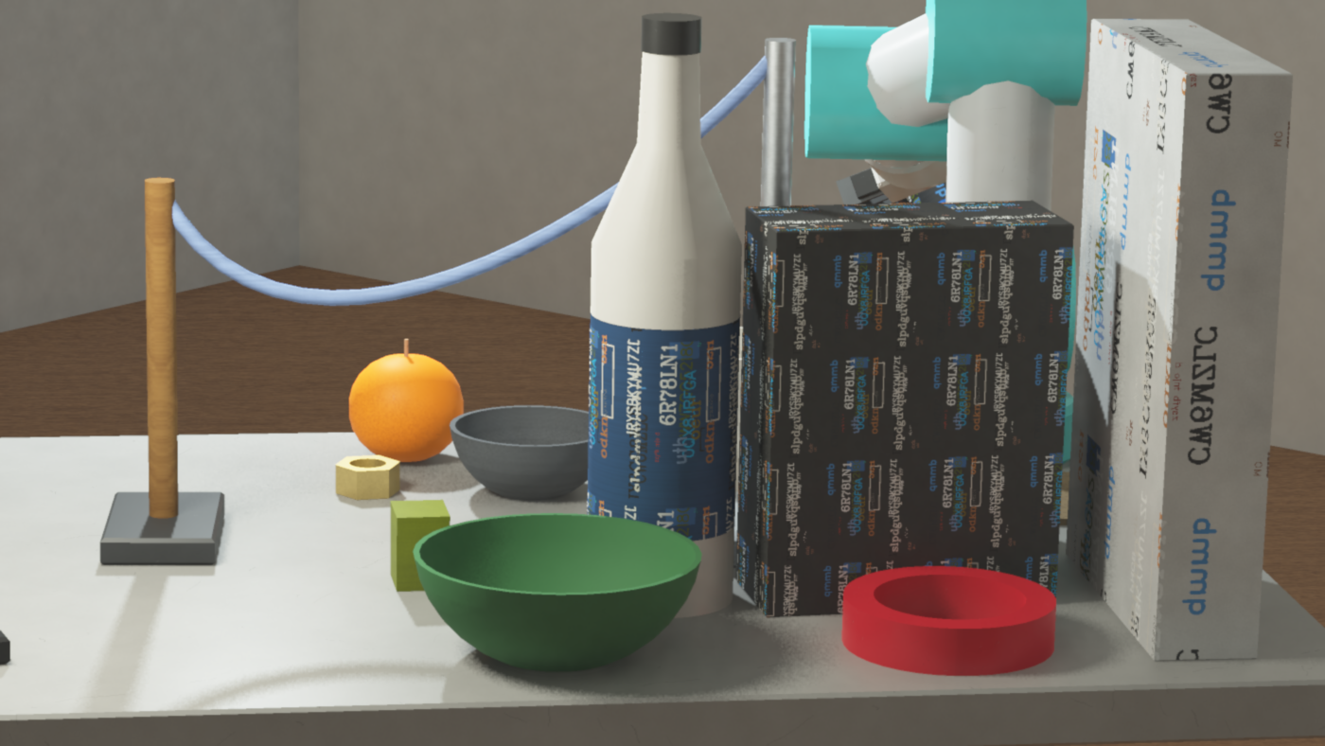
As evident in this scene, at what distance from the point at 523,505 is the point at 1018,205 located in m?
0.350

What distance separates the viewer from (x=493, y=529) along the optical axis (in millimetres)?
1816

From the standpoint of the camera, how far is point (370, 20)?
247.06 inches

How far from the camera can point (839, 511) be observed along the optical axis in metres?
1.829

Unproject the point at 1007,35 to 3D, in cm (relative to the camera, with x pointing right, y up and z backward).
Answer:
(19.9, 19.5, -208.2)

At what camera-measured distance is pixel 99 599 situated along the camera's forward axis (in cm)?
184.1

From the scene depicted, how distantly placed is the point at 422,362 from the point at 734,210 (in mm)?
3793

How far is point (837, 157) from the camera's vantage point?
221.3cm

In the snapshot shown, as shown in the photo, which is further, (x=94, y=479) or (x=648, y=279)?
(x=94, y=479)

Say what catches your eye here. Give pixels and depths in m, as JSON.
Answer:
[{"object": "nut", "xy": [367, 477], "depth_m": 2.032}]

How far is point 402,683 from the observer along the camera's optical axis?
172.0 cm

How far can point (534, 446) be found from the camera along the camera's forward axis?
6.583 ft

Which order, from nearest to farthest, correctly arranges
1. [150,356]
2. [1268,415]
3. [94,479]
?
[1268,415] < [150,356] < [94,479]

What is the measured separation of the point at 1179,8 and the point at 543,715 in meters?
3.781

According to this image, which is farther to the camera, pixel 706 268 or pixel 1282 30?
pixel 1282 30

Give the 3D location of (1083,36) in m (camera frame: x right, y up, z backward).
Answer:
(0.243, 0.194, -2.082)

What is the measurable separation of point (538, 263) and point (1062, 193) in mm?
1046

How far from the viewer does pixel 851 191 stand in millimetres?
2394
